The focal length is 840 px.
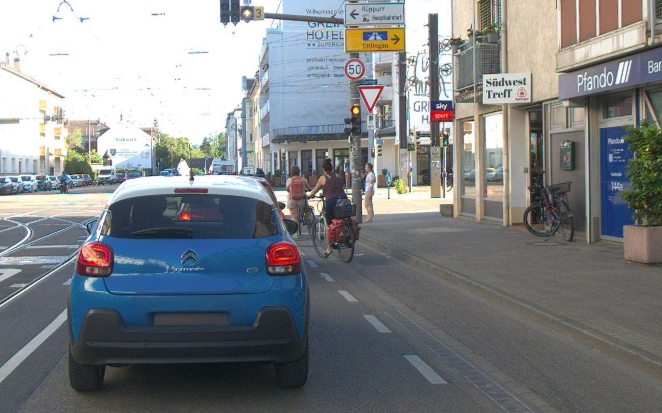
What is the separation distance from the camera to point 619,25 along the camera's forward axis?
1282cm

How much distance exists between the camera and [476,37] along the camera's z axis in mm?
19353

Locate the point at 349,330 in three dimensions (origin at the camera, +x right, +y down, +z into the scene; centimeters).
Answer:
(17, 117, 836)

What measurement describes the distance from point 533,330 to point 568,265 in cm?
407

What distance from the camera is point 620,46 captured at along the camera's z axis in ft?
41.8

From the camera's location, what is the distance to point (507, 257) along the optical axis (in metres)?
13.3

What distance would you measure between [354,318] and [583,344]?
8.09 feet

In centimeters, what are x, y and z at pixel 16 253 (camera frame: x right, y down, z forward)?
(-588, 86, 1542)

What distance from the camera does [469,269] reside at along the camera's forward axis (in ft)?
39.6

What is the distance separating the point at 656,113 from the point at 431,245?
15.1 feet

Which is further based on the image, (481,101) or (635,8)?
(481,101)

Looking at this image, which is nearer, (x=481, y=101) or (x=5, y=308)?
(x=5, y=308)

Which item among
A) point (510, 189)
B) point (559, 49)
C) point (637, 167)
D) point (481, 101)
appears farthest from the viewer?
point (481, 101)

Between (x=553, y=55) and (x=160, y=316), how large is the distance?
12.9m

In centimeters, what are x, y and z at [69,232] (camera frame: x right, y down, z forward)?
(-661, 63, 2088)

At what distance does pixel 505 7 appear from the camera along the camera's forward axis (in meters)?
19.1

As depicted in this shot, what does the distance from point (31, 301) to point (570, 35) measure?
9.81 metres

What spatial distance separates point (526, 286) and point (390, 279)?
2.39m

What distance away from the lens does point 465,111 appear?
73.9ft

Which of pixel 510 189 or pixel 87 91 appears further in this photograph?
pixel 87 91

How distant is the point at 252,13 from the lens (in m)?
22.7

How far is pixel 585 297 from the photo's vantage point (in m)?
9.31

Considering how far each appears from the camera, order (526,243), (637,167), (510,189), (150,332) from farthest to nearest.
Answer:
1. (510,189)
2. (526,243)
3. (637,167)
4. (150,332)
